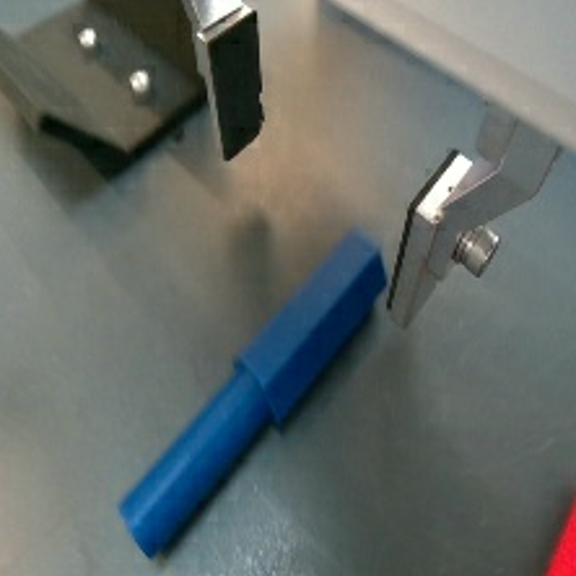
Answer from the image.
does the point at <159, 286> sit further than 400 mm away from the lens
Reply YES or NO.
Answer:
NO
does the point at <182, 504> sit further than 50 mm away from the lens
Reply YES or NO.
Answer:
YES
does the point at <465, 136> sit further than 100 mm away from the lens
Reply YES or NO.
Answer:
YES
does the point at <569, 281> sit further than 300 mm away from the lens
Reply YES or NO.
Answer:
NO
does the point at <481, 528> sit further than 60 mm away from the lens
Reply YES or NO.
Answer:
YES
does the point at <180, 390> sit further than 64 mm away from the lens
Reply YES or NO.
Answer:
YES
